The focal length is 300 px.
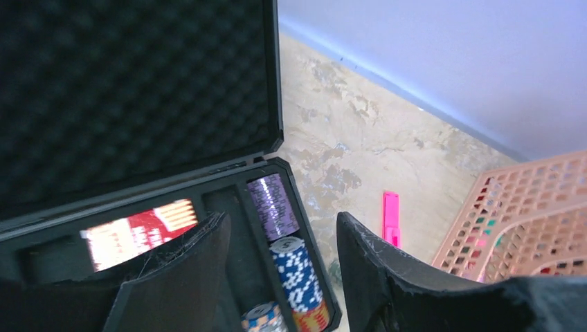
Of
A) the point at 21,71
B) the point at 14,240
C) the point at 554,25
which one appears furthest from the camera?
the point at 554,25

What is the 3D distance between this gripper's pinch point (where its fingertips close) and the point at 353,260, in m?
0.051

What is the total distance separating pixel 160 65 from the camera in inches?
10.78

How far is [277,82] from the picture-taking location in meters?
0.321

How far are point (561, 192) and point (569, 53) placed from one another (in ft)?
0.630

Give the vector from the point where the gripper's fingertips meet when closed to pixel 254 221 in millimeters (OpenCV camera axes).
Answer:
(-40, 33, 178)

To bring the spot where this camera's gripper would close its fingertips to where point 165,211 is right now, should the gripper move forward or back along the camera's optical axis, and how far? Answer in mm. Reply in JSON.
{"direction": "forward", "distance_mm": 140}

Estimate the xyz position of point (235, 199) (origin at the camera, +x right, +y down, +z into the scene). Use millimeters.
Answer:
(-72, 36, 347)

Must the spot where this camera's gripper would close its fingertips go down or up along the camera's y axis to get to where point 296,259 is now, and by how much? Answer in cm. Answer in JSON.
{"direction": "down", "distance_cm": 7.3}

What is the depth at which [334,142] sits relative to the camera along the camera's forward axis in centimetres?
45.6

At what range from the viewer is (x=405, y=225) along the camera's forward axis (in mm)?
472

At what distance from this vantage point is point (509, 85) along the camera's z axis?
484 millimetres

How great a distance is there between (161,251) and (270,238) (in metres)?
0.238

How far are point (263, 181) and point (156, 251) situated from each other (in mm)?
235

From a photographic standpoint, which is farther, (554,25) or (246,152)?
(554,25)

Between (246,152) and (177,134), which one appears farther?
(246,152)

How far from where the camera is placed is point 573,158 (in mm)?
429

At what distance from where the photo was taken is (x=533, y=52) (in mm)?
419

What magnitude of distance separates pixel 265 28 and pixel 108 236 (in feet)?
0.816

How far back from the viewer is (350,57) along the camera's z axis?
514 millimetres

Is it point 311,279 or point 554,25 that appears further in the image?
point 554,25

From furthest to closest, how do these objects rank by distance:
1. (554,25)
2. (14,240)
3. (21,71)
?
(554,25), (14,240), (21,71)

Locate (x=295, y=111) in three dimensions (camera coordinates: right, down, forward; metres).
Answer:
(-0.004, -0.086, 0.442)

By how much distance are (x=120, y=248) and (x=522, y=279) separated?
305mm

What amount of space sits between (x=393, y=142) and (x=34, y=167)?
0.463m

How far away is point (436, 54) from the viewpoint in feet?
1.532

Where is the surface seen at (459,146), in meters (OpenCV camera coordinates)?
(0.309, -0.043, 0.565)
